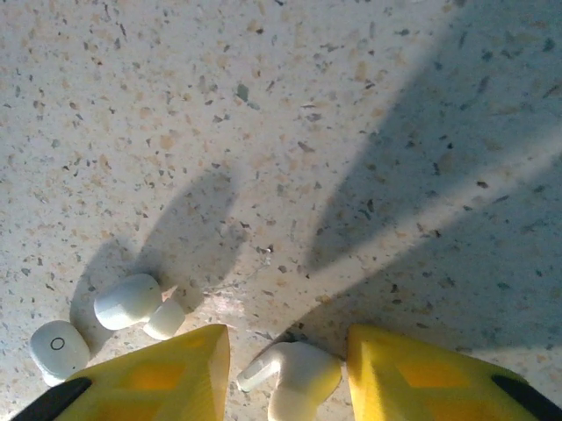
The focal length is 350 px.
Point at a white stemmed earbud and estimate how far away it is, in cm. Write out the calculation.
Location: (309, 372)
Endpoints: (269, 402), (325, 351)
Apparent size = sqrt((325 - 269)^2 + (402 - 351)^2) = 76 px
Physical size: about 1.9 cm
Depth = focal length * physical size / apparent size = 350 * 1.9 / 76 = 8.8 cm
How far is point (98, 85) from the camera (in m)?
0.099
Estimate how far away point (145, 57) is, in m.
0.093
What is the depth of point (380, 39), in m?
0.074
